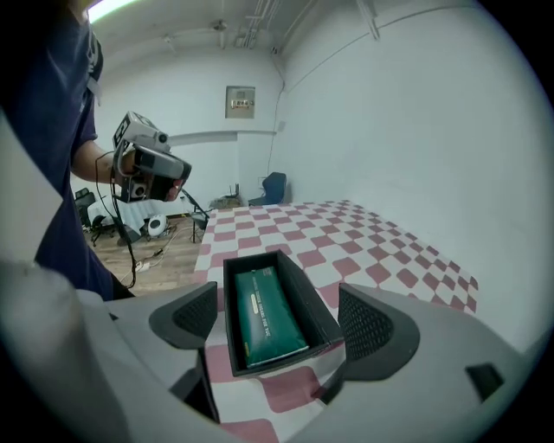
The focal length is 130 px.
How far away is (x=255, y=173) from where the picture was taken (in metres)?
2.264

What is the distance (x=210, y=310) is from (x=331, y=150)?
4.255 feet

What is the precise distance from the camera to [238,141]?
1924 millimetres

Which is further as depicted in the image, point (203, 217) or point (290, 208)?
point (203, 217)

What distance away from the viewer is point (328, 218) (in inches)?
26.24

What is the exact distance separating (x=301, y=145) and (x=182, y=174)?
1.618 meters

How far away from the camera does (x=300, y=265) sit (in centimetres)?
37.4

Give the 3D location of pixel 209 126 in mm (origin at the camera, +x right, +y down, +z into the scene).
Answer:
(-1057, -1458, 1647)

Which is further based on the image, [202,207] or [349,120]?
[202,207]

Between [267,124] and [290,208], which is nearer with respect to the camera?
[290,208]

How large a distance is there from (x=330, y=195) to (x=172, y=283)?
1.801m

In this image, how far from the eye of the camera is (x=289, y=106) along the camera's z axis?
1.535 metres

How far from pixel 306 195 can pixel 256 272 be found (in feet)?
4.588

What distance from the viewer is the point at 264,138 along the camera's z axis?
2007 mm

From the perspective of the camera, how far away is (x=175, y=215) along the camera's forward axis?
218.3cm

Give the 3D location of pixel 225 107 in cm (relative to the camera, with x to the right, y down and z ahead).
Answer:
(-80.4, -176.0, 159.1)

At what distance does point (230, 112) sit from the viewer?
5.447 ft

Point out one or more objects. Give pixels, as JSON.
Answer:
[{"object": "black rectangular container", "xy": [322, 310]}, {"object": "green packet", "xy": [266, 317]}]
